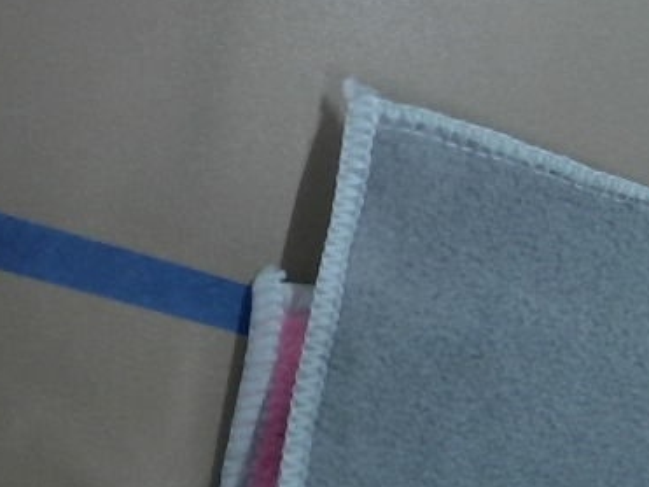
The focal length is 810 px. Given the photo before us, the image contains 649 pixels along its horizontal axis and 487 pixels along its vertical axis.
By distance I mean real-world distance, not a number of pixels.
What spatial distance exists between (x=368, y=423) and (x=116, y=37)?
0.096 meters

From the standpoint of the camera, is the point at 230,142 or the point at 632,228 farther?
the point at 632,228

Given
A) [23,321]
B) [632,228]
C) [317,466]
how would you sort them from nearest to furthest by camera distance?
1. [23,321]
2. [317,466]
3. [632,228]

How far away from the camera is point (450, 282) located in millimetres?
188

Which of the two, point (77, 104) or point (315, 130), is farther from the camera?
point (315, 130)

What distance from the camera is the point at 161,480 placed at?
0.162 m

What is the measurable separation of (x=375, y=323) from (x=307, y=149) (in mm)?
40

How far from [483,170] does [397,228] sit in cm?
2.6

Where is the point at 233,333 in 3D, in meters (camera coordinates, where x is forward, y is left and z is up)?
(0.168, 0.019, -0.019)

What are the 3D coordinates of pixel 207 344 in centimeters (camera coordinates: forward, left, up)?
(16.6, 2.4, -2.0)

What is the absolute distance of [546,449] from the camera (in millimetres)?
198

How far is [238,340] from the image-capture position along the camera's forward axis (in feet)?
0.554

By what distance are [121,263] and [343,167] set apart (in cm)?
5.0

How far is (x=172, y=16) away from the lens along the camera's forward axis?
162 millimetres

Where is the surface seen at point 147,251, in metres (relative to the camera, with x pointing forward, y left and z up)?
(0.160, 0.035, -0.002)

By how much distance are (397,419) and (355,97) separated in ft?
0.231

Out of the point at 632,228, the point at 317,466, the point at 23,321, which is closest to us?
the point at 23,321

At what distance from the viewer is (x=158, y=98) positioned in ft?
0.527

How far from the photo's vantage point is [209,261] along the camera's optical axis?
6.52 inches

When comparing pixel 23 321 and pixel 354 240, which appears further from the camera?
pixel 354 240

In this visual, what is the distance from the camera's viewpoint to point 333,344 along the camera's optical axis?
0.172 metres

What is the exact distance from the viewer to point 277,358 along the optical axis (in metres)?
0.169

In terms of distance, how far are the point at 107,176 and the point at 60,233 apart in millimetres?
15
